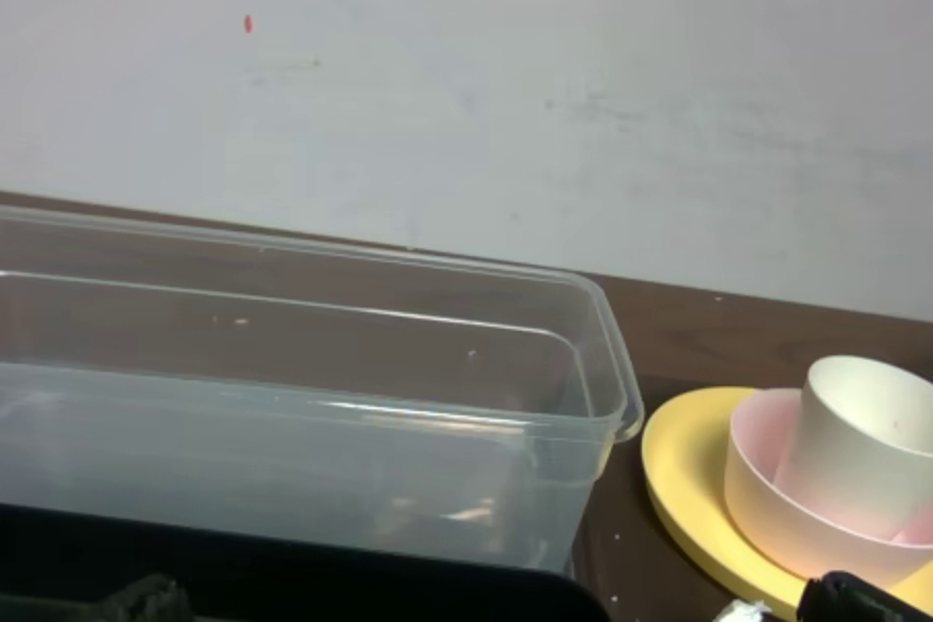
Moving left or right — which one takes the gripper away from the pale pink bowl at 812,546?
Left.
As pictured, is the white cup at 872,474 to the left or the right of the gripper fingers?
Right.
